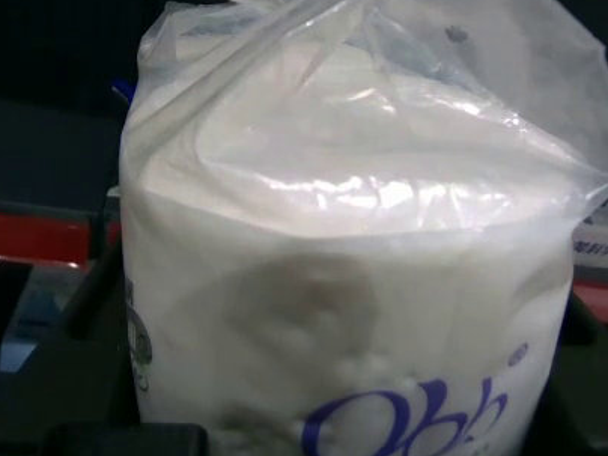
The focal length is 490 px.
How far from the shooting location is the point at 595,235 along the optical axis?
1.600 feet

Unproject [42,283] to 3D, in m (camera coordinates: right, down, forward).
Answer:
(-0.399, 0.085, 0.728)

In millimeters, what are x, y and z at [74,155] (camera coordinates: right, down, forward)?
(-204, -64, 423)

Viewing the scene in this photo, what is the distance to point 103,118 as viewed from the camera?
47.5 cm

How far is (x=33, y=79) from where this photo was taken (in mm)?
459

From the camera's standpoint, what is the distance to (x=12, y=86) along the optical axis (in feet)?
1.505

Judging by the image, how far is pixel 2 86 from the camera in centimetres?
45.6

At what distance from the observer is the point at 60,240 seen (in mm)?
375

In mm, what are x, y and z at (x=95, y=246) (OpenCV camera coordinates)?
(-167, 14, 383)

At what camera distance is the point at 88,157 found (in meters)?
0.426

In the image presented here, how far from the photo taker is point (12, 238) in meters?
0.366

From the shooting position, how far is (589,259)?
1.682ft
